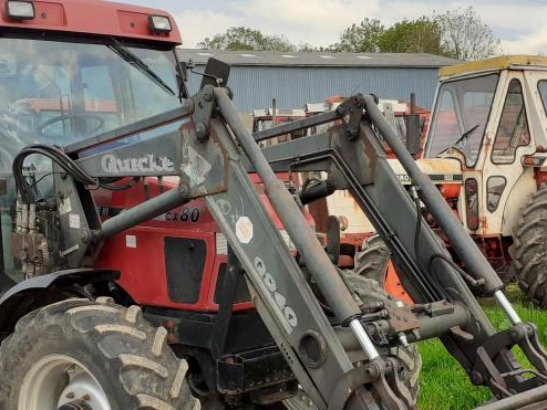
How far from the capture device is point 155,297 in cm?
405

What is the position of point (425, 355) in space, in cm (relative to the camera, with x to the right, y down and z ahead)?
(107, 105, 585)

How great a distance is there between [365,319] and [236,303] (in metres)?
0.87

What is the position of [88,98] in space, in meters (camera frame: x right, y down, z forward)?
(-0.98, -0.56, 4.57)

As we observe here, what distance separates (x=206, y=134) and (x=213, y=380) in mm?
1182

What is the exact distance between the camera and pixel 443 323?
350 centimetres

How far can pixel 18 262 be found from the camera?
4385mm

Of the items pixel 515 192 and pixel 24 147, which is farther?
pixel 515 192

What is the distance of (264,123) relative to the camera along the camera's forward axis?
13464mm

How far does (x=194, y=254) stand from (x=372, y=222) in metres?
0.86

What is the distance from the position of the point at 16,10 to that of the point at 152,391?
83.9 inches

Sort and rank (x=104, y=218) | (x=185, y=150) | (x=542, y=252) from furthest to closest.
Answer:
(x=542, y=252) → (x=104, y=218) → (x=185, y=150)

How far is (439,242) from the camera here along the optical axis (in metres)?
3.82

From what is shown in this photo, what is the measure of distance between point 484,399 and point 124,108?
8.52 ft

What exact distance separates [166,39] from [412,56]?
128 feet

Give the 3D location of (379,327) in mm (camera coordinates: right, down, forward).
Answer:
(393, 456, 3114)

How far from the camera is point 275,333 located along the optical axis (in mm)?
3284

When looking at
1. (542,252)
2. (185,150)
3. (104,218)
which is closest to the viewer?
(185,150)

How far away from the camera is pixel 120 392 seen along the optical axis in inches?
130

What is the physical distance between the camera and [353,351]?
3.14 m

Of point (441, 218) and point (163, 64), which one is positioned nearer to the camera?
point (441, 218)

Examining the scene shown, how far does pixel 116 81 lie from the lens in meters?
4.66

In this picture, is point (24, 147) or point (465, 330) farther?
point (24, 147)
